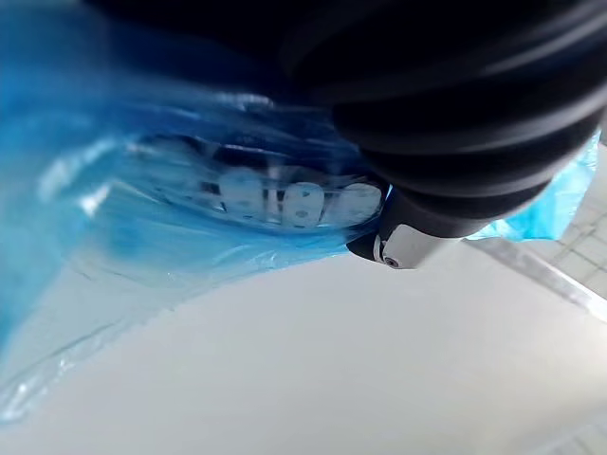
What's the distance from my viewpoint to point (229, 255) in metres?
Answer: Roughly 0.129 m from the viewpoint.
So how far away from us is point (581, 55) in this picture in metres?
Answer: 0.034 m, roughly.
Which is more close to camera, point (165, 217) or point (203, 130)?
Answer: Going with point (203, 130).
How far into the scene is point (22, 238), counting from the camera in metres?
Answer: Approximately 0.116 m.
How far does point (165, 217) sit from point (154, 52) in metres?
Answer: Roughly 0.061 m.
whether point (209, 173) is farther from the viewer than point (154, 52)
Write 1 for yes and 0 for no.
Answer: 1
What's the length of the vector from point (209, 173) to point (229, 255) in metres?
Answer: ~0.049 m
